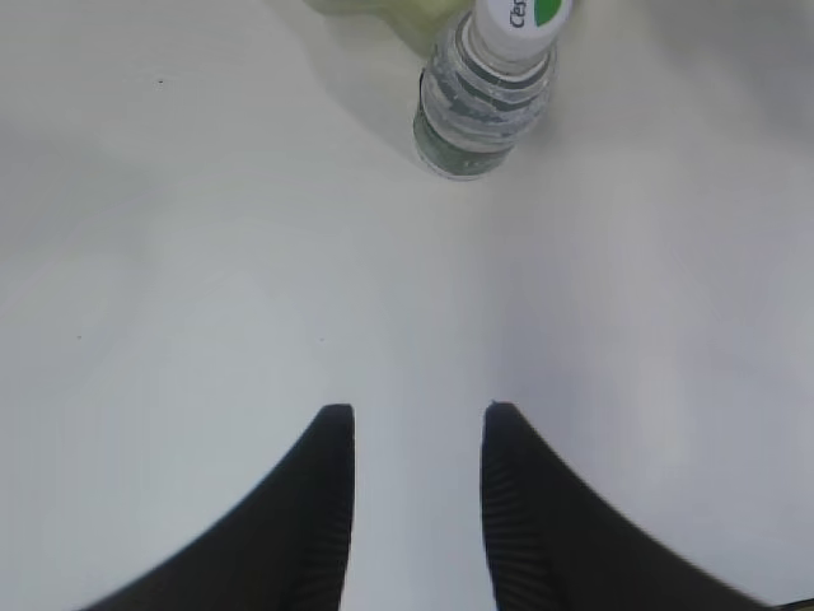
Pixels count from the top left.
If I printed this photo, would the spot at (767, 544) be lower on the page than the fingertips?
yes
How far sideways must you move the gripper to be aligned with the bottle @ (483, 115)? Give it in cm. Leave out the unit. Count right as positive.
+3.0
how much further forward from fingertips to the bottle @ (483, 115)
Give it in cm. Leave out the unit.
18.6
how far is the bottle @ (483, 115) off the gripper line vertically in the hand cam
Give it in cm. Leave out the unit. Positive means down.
-4.6
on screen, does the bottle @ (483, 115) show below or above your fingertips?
above
